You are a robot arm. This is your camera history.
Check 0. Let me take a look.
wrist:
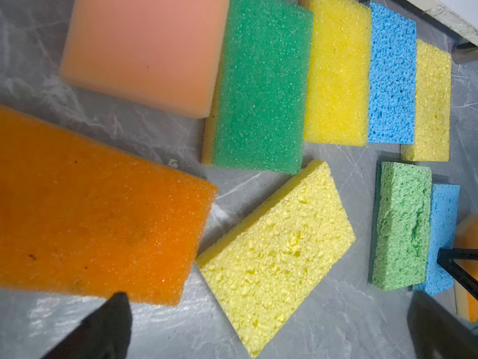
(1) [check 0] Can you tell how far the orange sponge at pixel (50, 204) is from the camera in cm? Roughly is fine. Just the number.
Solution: 14
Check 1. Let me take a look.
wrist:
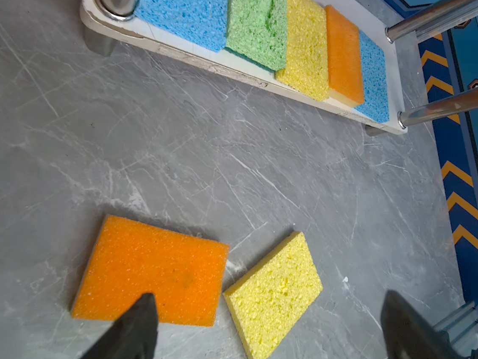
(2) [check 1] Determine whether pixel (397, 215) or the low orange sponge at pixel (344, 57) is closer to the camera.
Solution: low orange sponge at pixel (344, 57)
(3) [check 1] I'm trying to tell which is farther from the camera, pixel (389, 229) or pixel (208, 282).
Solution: pixel (389, 229)
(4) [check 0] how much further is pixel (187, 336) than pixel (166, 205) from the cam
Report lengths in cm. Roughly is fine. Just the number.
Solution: 4
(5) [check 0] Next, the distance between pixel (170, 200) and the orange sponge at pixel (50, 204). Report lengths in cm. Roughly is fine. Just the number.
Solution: 5
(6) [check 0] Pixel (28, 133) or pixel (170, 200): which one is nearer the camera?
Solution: pixel (28, 133)
